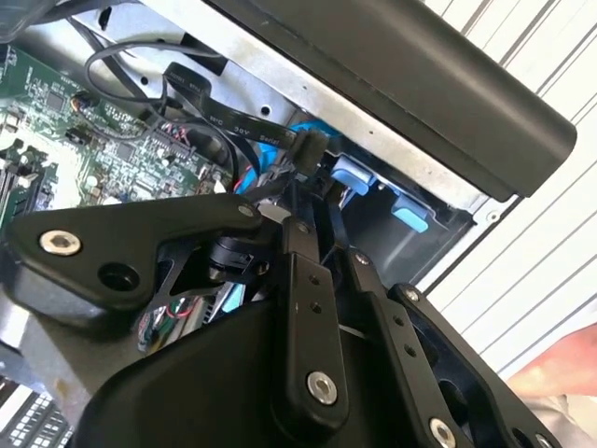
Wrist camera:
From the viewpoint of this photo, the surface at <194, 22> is 4.7in away.
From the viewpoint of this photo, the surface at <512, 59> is 10.4in away.
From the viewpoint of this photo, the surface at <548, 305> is 14.5in away.
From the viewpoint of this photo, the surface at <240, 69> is 7.5in away.
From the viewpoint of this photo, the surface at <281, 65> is 4.9in away.
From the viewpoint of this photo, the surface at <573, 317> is 14.9in away.
